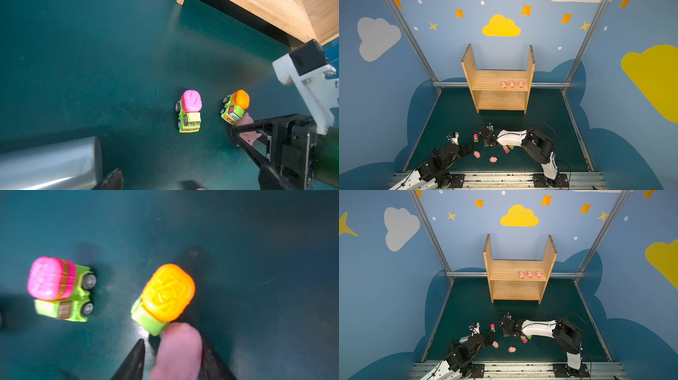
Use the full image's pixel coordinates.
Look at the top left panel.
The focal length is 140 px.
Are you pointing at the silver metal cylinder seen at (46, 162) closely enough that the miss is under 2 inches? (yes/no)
No
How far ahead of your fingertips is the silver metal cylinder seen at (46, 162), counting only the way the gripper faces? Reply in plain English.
The remaining forward travel before the fingers are even with the silver metal cylinder seen at (46, 162) is 10 millimetres.
